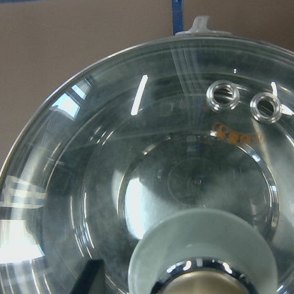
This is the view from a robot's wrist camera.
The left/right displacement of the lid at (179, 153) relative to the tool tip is 8 mm to the left.
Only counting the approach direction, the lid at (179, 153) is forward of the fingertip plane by 119 mm.
